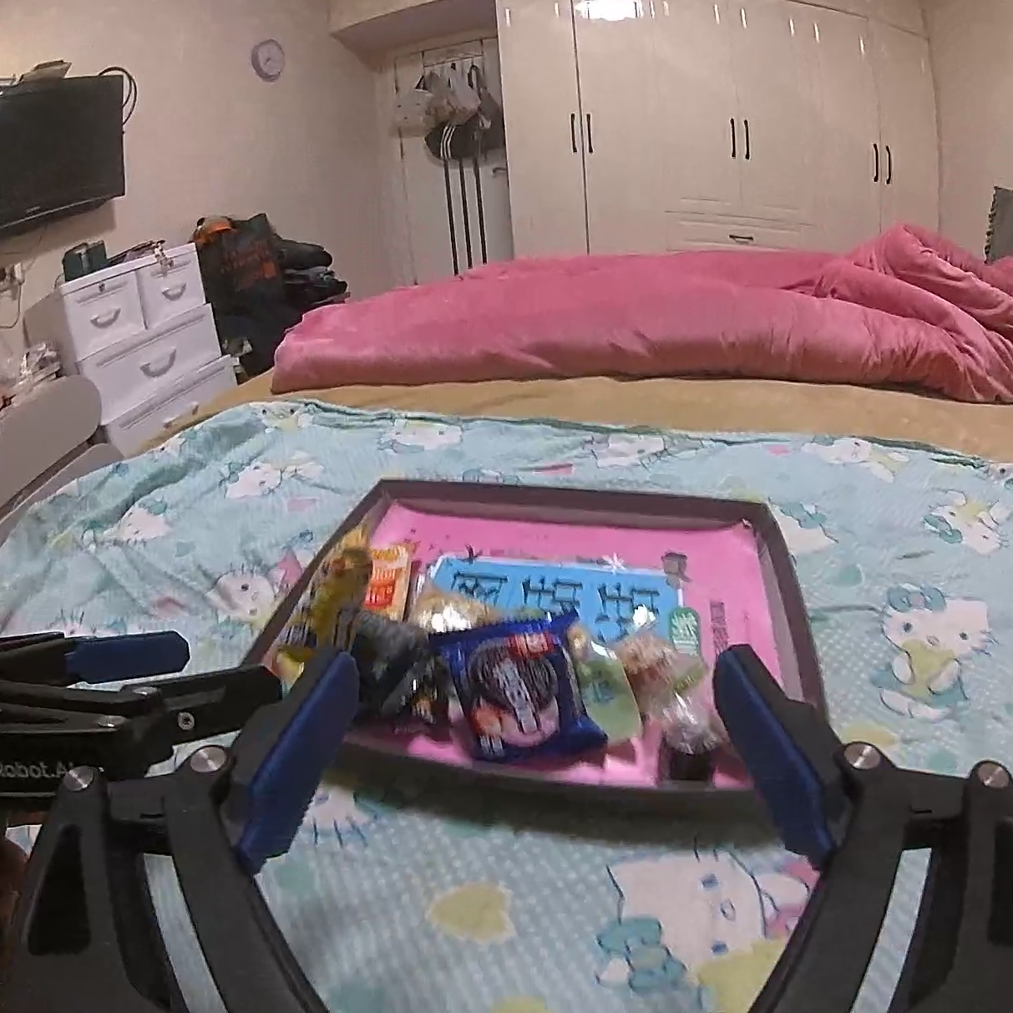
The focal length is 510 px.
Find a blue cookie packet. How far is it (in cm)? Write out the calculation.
Location: (514, 676)
Endpoints: (461, 704), (575, 676)
Span in the image = sqrt((575 - 461)^2 + (704 - 676)^2) = 117 px
Actual span: about 5.4 cm
Distance from the camera = focal length * actual span / span in the image = 510 * 5.4 / 117 = 23.5 cm
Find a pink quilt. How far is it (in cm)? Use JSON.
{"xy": [904, 310], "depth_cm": 71.6}
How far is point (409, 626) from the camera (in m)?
0.261
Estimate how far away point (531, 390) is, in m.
0.628
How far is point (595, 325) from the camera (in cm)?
67.0
